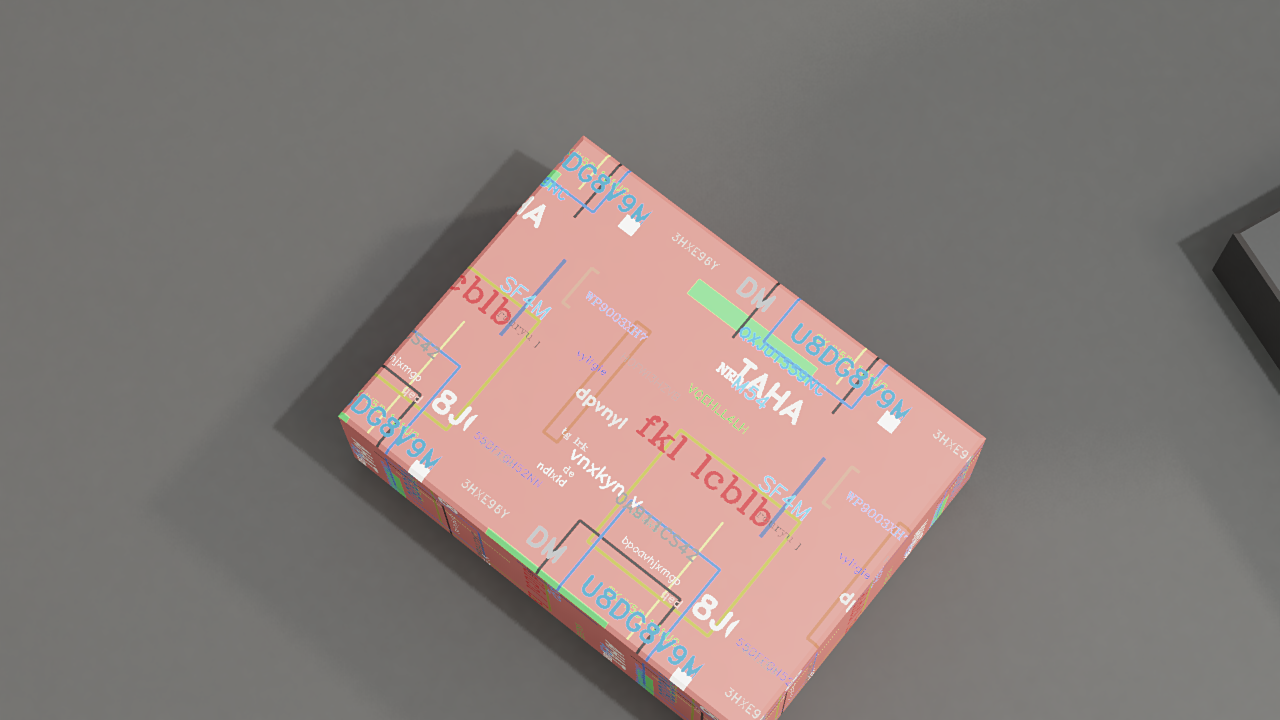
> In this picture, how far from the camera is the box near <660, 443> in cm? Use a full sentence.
The box near <660, 443> appears at a camera distance of 46.3 cm.
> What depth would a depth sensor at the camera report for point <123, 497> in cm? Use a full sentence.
Point <123, 497> is at a depth of 48.9 cm.
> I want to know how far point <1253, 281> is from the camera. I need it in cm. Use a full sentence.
From the lens, point <1253, 281> is about 48.4 cm away.
